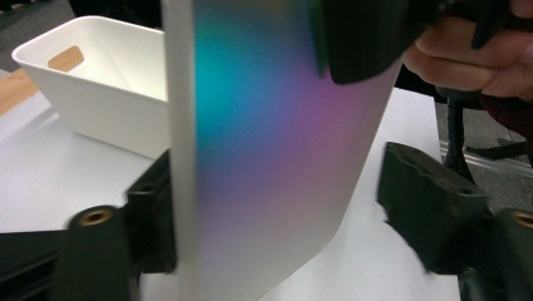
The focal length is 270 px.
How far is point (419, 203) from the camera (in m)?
0.08
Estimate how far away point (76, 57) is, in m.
0.29
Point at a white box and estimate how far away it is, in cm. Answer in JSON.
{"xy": [106, 95], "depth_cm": 22.5}
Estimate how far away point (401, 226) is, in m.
0.09
